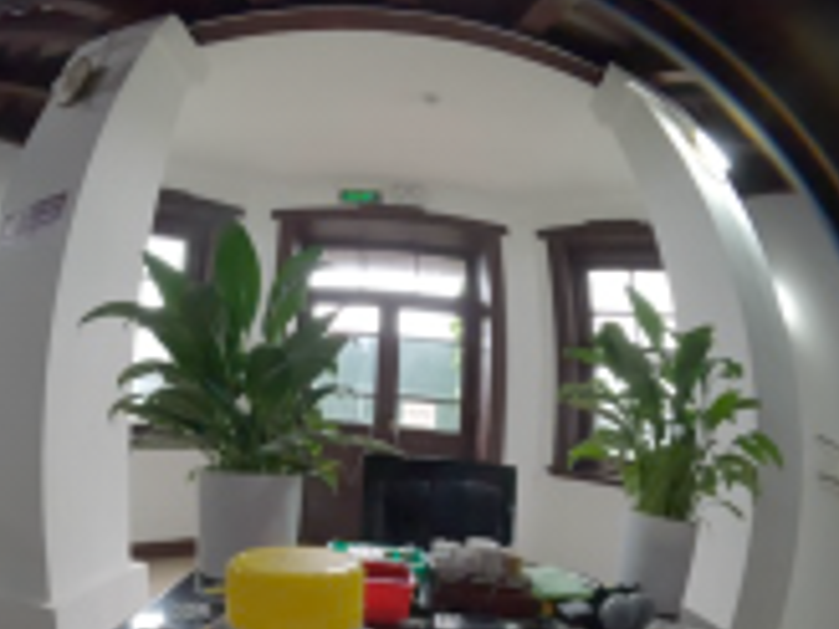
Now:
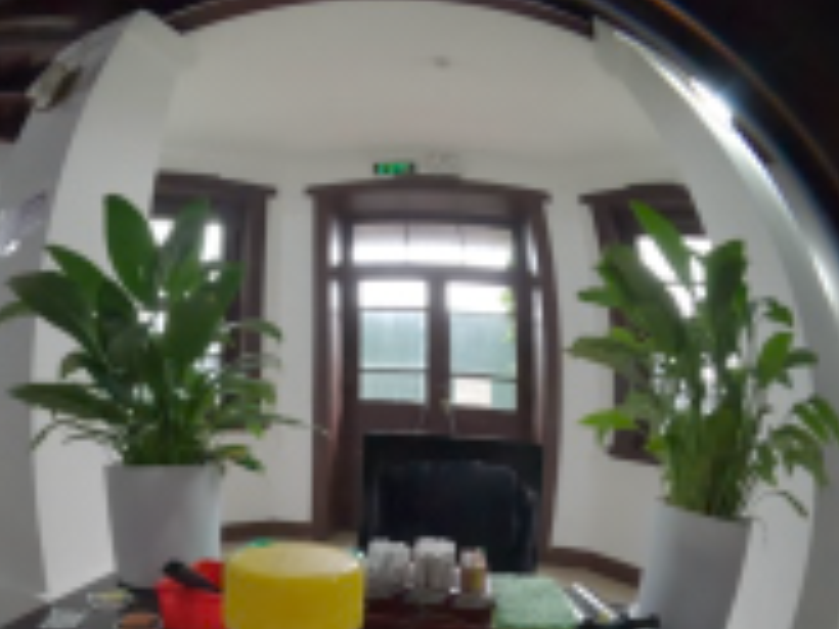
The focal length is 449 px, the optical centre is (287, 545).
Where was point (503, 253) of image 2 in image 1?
[456, 282]
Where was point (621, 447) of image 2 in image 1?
[561, 466]
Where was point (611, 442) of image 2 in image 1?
[551, 461]
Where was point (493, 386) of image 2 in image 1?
[438, 408]
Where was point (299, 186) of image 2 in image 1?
[266, 209]
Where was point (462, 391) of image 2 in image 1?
[409, 413]
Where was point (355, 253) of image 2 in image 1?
[313, 277]
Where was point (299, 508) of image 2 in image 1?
hidden
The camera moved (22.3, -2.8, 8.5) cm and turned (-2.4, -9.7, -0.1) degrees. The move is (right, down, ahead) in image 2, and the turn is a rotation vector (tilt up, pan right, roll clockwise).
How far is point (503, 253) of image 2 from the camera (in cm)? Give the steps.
Same point in image 1: (456, 282)
Lens distortion: too large to triangulate
Depth by eye ~ 281.2 cm
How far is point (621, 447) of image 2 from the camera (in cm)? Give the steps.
Same point in image 1: (561, 466)
Lens distortion: too large to triangulate
Depth by eye ~ 241.4 cm
